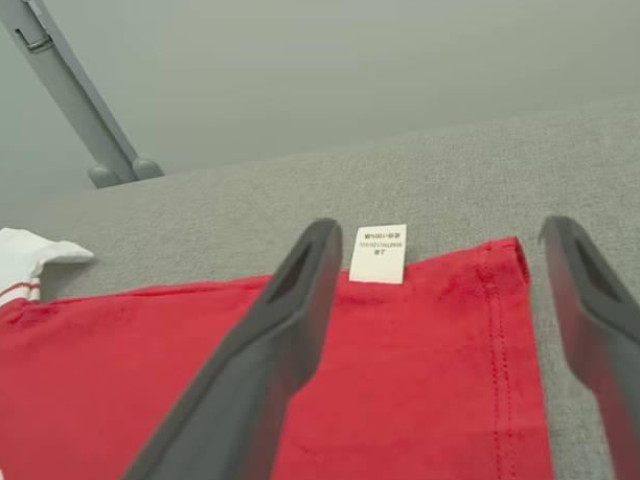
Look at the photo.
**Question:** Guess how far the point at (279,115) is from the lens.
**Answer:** ~68.7 cm

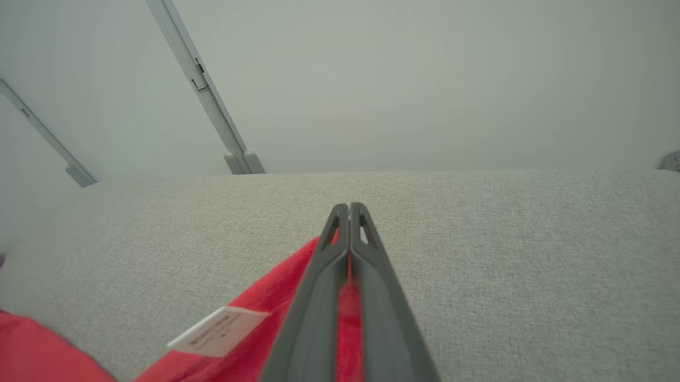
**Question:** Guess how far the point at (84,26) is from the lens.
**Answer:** ~60.4 cm

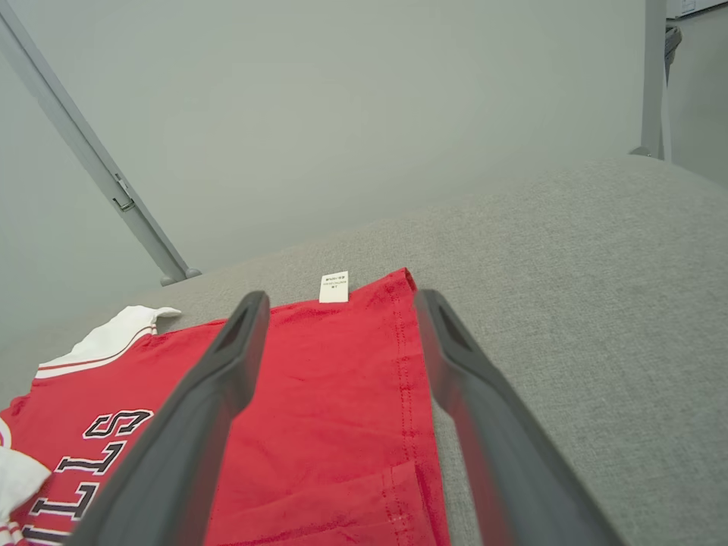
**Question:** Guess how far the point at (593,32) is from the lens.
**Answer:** ~53.0 cm

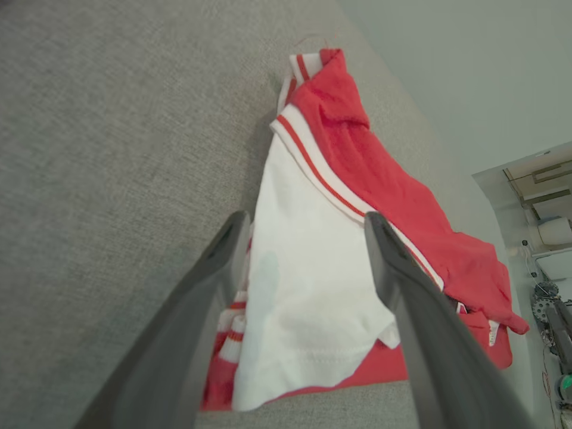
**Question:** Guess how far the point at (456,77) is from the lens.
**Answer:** ~64.8 cm

